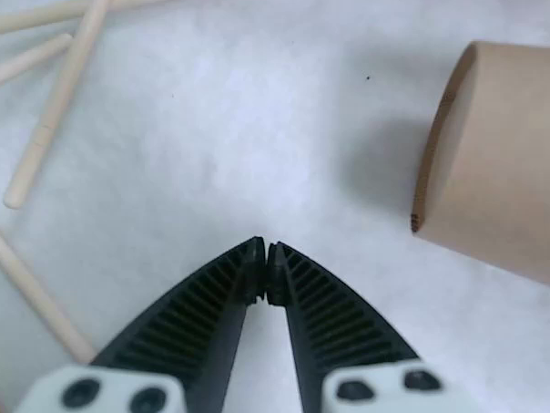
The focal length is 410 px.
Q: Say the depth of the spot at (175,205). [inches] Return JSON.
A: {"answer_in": 6.6}
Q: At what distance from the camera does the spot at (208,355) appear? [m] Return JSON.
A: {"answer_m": 0.089}
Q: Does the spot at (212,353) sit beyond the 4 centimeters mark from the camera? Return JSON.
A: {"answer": true}
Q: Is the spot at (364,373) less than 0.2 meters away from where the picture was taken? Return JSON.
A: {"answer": true}
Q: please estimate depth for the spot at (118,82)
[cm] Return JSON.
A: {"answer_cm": 17.2}
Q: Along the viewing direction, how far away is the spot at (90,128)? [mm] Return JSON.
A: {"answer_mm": 172}
